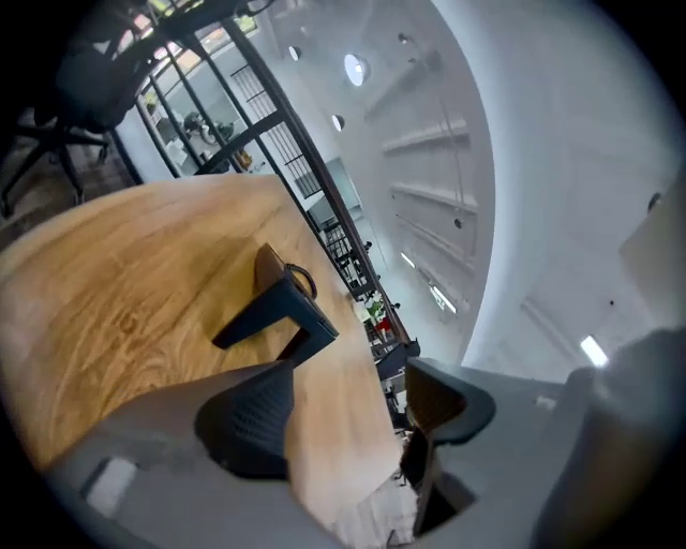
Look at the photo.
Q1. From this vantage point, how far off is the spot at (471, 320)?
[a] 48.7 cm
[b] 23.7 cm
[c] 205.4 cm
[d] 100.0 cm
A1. c

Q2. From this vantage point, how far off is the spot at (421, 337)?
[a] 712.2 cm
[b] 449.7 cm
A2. b

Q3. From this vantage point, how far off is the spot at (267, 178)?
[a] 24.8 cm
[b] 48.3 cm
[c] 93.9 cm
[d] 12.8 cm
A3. b

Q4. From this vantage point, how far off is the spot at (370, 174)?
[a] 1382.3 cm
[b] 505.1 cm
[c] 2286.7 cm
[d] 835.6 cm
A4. b

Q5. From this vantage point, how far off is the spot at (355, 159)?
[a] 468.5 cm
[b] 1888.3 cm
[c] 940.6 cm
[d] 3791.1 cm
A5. a

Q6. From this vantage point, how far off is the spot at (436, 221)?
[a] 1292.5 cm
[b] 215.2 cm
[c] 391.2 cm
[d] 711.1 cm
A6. c

